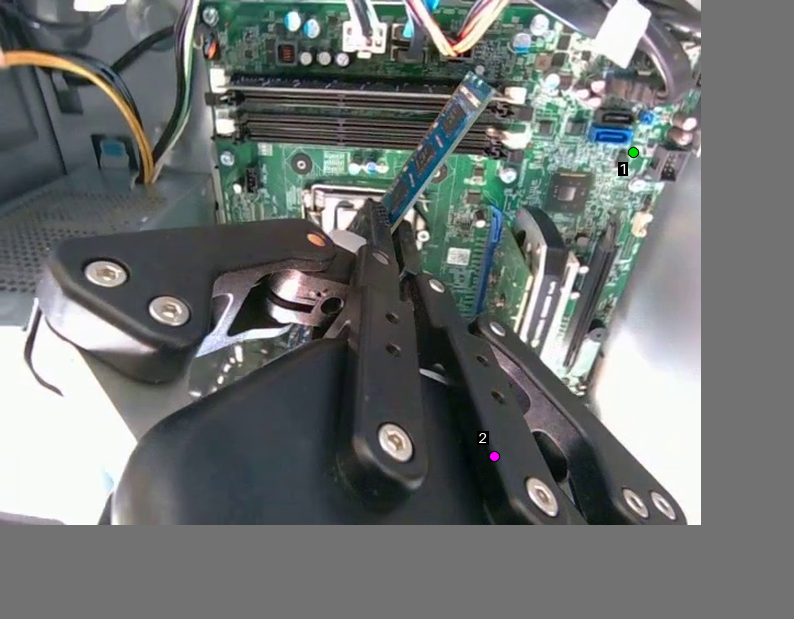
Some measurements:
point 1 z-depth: 21.9 cm
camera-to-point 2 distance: 7.1 cm
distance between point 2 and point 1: 21.0 cm
